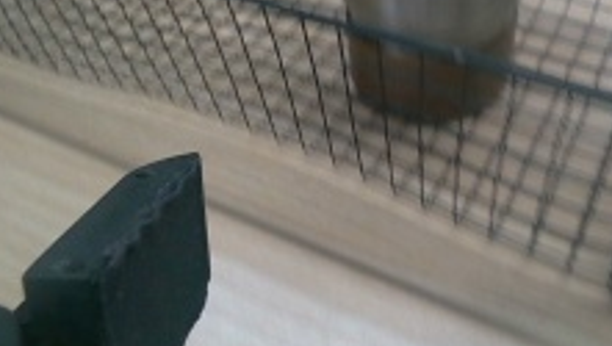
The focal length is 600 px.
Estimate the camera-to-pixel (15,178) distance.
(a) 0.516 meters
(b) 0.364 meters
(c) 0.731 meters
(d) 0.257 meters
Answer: d
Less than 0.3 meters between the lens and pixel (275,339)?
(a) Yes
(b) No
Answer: a
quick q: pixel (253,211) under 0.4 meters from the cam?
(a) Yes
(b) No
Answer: a
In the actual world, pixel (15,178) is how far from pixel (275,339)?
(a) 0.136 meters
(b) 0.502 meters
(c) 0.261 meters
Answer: a
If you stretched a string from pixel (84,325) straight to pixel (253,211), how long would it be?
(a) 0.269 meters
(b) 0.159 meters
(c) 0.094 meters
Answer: b
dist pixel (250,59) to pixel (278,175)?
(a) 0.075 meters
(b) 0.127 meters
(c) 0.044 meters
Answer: a
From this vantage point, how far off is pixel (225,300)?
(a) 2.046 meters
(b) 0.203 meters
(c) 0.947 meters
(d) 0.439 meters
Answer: b
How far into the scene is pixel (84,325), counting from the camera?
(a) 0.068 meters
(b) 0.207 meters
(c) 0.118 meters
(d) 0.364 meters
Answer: a
